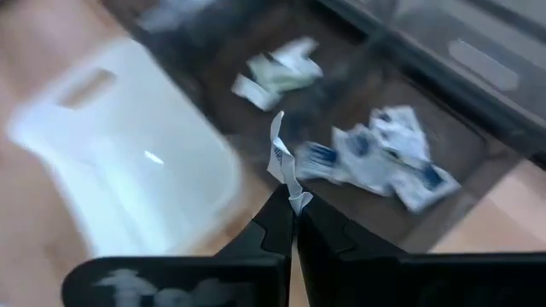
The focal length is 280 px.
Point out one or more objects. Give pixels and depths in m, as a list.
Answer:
- dark bins (450,141): 0.258 m

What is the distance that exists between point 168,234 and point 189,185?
5.2 cm

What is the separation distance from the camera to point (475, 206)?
0.24 meters

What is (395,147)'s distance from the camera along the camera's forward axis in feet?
0.78

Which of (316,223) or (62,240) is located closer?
(316,223)

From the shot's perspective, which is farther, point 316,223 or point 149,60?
point 149,60

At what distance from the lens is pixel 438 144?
258mm

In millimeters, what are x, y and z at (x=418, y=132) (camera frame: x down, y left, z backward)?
(-17, -133, -250)

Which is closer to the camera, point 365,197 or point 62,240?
point 365,197

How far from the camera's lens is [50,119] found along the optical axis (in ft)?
0.87

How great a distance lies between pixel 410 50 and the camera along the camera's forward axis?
0.825 ft

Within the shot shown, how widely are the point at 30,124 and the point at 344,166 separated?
29.0 centimetres

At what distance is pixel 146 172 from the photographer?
29.8 centimetres

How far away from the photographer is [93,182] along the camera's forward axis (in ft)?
0.92

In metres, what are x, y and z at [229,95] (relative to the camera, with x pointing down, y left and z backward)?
(-0.063, 0.048, -0.315)

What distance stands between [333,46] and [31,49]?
42.9 centimetres

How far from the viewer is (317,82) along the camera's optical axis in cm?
30.0

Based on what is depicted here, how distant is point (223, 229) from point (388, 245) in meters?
0.22
